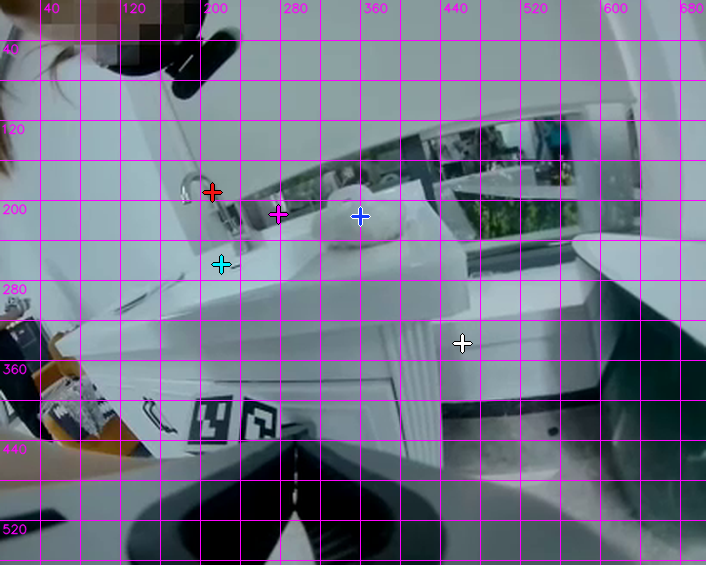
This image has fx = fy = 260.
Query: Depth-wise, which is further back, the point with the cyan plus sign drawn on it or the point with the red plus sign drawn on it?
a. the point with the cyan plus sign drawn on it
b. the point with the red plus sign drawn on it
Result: a.
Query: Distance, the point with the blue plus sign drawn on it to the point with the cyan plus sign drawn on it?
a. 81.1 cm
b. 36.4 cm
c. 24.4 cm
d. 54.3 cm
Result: d.
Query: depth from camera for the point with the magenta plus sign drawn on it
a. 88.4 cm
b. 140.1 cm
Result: b.
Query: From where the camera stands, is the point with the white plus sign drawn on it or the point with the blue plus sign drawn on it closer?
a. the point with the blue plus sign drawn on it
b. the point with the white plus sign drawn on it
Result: a.
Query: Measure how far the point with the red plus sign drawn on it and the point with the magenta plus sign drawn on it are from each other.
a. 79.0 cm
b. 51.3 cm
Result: a.
